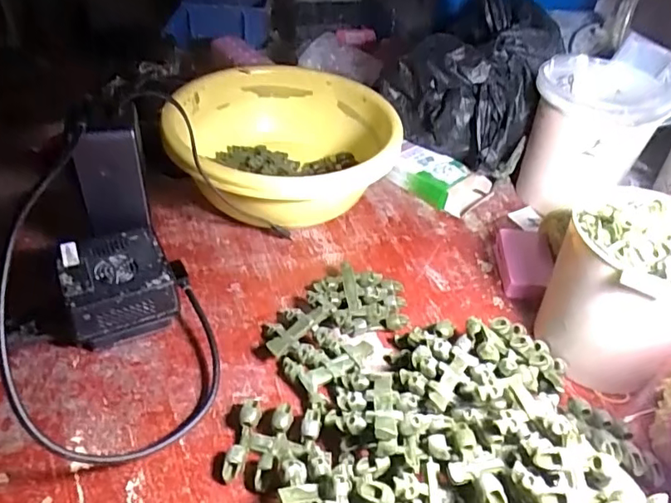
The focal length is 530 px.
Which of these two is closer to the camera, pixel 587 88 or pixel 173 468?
pixel 173 468

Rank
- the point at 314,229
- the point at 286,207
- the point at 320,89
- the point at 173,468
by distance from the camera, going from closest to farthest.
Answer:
the point at 173,468
the point at 286,207
the point at 314,229
the point at 320,89

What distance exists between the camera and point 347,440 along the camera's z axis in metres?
0.335

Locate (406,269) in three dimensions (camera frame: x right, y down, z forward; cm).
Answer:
(6.6, 1.7, 49.4)

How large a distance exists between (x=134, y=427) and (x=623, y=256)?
0.342 meters

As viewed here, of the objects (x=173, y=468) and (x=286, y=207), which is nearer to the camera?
(x=173, y=468)

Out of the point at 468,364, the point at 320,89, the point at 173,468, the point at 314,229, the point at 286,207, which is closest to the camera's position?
the point at 173,468

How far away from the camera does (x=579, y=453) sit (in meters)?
0.290

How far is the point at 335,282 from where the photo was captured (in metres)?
0.449

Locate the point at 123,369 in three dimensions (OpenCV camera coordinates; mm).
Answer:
(-154, 86, 383)

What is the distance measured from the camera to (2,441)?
0.334 meters

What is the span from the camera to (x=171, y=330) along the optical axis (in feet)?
1.346

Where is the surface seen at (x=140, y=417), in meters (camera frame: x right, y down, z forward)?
(-0.132, 0.112, 0.357)

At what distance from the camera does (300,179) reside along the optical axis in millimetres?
437

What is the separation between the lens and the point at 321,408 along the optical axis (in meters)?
0.360

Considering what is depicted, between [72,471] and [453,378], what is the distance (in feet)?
0.812

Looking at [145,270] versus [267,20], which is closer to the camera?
[145,270]

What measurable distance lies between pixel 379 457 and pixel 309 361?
0.088 metres

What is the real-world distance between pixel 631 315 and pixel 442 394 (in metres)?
0.136

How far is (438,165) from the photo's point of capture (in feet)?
1.905

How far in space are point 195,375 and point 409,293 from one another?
0.195m

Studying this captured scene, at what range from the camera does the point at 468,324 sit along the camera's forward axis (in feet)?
1.324

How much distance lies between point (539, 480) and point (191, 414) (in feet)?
0.728
